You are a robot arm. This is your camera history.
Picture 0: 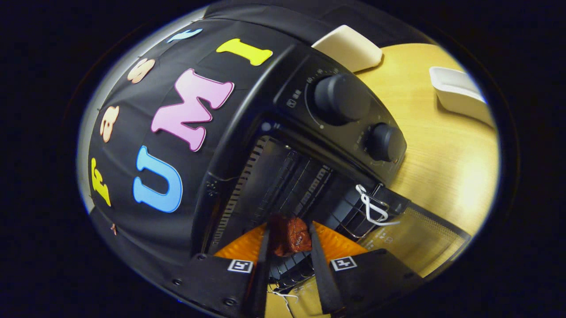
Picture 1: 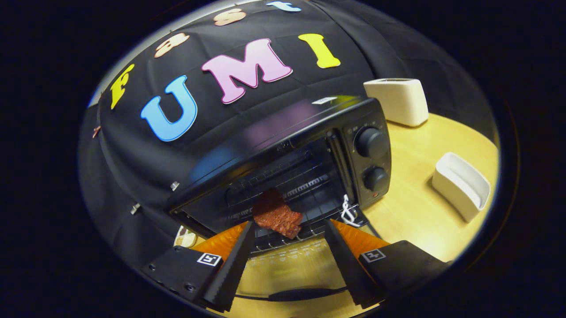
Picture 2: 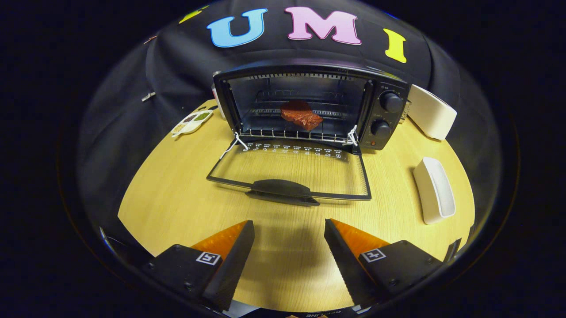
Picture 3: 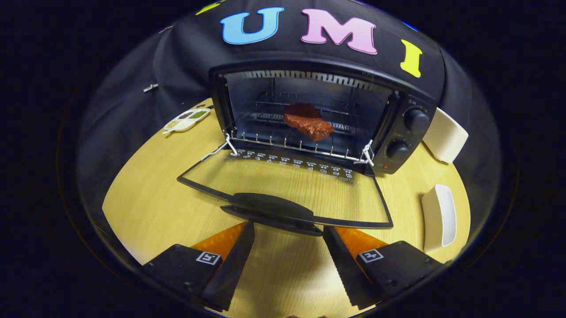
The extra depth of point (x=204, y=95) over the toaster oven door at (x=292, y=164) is 14.0 inches.
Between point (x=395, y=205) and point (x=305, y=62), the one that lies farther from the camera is point (x=395, y=205).
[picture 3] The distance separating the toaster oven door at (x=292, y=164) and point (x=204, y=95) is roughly 28.9 inches.
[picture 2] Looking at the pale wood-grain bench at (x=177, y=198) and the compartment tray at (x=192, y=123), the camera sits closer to the pale wood-grain bench.
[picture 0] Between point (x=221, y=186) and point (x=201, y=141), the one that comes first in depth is point (x=221, y=186).
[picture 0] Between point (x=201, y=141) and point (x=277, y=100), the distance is 23.5 inches.
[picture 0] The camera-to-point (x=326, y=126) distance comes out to 3.2 inches.
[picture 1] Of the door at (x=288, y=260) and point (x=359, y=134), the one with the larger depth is the door at (x=288, y=260).
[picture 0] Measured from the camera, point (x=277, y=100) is 2.7 inches away.
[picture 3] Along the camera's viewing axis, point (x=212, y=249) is 3.2 inches out.
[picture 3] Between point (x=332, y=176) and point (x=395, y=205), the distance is 5.3 inches.
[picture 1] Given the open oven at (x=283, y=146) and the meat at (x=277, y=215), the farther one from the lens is the meat.
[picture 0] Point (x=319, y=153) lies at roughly 3.5 inches from the camera.
